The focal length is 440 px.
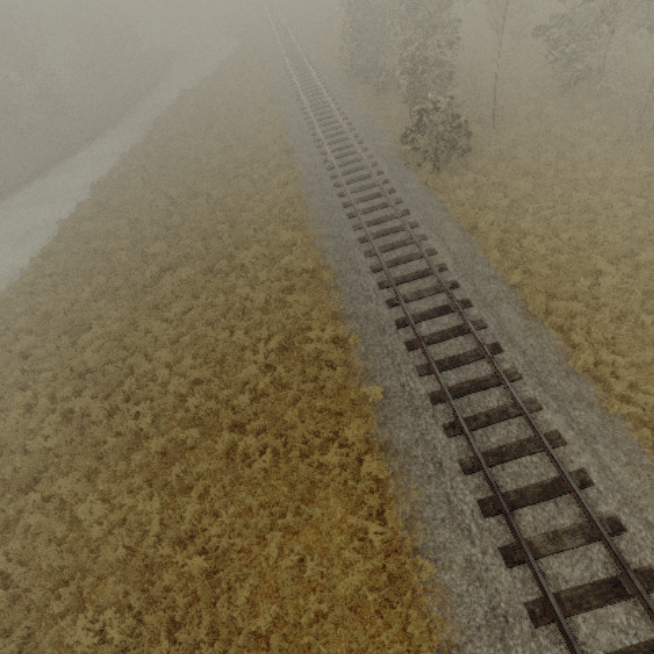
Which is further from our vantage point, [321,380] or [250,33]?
[250,33]

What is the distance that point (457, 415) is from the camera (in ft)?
36.7

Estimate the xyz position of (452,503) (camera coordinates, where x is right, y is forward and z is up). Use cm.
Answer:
(285, 1016, -399)

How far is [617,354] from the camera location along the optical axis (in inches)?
488

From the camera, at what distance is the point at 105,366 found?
1620cm

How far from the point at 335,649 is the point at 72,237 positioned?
24.0 m

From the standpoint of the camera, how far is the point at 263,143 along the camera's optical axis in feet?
89.9

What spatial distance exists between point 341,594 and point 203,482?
15.3 feet

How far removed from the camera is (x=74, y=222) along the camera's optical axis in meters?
25.5

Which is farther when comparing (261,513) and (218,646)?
(261,513)

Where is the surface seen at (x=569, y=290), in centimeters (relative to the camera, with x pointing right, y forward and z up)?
(784, 1406, 123)

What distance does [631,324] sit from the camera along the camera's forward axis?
12.6 m

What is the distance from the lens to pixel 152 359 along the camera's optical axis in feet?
52.3

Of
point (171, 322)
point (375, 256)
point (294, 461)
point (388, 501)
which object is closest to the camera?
point (388, 501)

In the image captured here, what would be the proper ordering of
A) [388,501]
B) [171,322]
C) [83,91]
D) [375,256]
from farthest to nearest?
[83,91] → [171,322] → [375,256] → [388,501]

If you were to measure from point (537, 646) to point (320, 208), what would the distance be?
17018 mm

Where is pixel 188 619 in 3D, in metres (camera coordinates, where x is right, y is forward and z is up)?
(-3.07, 10.02, -6.44)

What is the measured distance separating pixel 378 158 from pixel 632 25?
516 inches

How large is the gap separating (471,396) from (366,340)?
375 cm

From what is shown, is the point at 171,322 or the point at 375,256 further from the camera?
the point at 171,322

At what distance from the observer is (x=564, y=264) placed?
14.6 metres
